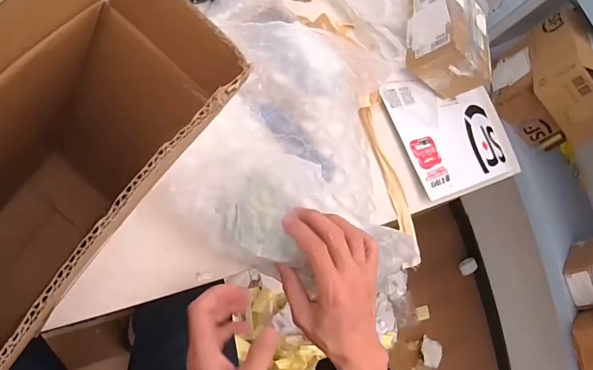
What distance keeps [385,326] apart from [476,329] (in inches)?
25.16

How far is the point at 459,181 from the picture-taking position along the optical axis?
2.234 ft

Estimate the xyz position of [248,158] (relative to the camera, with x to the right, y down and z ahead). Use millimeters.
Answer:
(-50, -28, 432)

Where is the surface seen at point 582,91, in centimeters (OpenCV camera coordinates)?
(65.6, -22.1, 76.9)

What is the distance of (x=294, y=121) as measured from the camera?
1.732 feet

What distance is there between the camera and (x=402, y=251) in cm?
48.1

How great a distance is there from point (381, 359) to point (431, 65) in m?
0.470

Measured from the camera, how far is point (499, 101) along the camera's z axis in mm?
1008

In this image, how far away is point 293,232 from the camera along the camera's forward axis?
15.79 inches

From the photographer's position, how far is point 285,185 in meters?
0.441

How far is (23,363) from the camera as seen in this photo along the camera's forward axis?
493mm

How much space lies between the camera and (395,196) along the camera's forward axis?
24.31 inches

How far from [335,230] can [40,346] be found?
511mm

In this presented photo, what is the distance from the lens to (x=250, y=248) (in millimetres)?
382

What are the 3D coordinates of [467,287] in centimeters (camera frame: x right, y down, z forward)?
(76.0, 42.9, 167.6)

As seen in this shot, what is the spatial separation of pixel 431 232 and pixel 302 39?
135.6 cm
